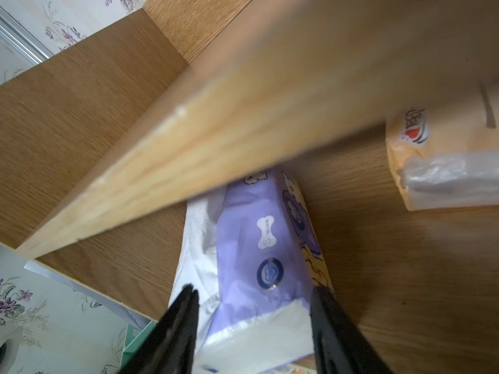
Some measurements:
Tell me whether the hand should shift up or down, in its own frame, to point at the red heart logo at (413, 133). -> up
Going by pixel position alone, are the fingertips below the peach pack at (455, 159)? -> Yes.
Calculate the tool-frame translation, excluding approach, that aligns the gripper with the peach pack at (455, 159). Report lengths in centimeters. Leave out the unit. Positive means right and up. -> 10.4, 3.7
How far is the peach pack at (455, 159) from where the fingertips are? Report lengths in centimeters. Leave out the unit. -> 12.0
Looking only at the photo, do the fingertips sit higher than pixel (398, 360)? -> Yes.
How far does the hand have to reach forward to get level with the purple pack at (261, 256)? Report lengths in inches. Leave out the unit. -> 1.3
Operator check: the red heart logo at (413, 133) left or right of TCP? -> right
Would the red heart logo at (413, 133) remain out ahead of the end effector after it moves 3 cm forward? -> Yes.
